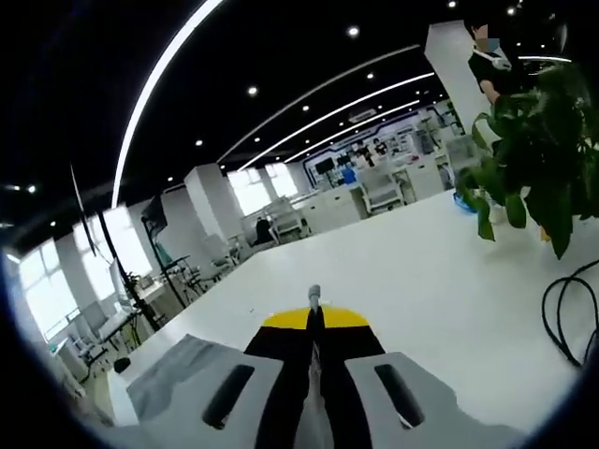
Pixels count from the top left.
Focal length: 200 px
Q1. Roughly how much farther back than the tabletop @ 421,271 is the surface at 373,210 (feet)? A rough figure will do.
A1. 7

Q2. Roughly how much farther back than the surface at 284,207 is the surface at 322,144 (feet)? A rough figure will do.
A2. 8

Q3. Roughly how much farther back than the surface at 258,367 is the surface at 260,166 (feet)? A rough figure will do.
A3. 18

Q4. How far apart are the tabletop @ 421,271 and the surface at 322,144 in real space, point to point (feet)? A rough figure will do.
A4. 18

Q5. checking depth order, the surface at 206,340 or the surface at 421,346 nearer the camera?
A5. surface at 421,346

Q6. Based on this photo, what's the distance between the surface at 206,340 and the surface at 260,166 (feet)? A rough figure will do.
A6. 18

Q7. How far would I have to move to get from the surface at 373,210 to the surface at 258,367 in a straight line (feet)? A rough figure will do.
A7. 9

